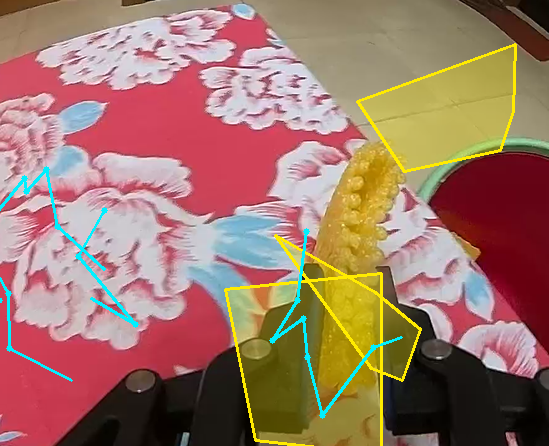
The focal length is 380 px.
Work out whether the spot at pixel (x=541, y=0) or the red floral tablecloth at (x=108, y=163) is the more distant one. The spot at pixel (x=541, y=0).
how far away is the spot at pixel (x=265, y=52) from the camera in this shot 30.0 centimetres.
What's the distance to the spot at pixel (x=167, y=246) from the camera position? 19.7 centimetres.
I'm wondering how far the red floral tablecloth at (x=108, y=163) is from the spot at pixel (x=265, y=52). 16.3 centimetres.
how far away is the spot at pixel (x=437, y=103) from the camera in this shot 117.4 centimetres.
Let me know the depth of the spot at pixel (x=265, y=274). 19.2 centimetres.
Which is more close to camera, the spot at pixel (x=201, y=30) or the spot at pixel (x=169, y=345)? The spot at pixel (x=169, y=345).
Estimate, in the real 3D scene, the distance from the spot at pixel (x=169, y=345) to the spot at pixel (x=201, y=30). 27.0 centimetres.
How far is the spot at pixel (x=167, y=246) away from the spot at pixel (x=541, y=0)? 277.3 centimetres.
